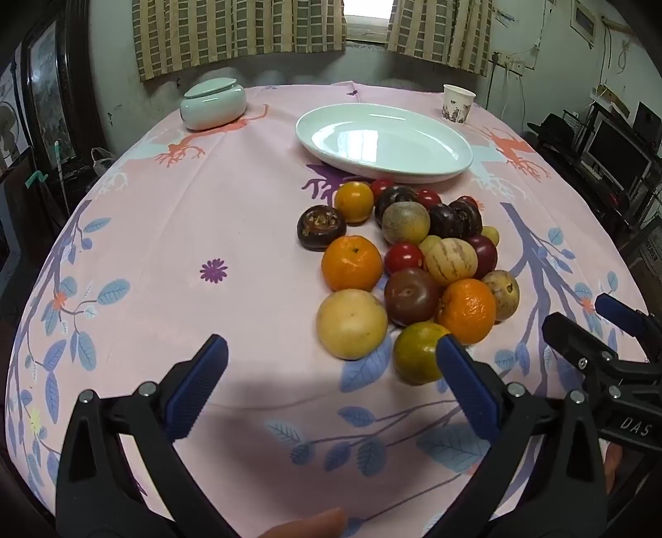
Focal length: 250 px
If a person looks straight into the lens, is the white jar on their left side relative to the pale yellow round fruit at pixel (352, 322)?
No
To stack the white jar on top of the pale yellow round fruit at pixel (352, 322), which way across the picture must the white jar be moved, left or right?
Right
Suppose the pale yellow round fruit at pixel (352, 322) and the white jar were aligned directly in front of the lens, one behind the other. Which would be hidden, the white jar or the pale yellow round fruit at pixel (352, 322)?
The white jar
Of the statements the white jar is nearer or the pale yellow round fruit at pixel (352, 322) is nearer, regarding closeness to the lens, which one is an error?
The white jar is nearer
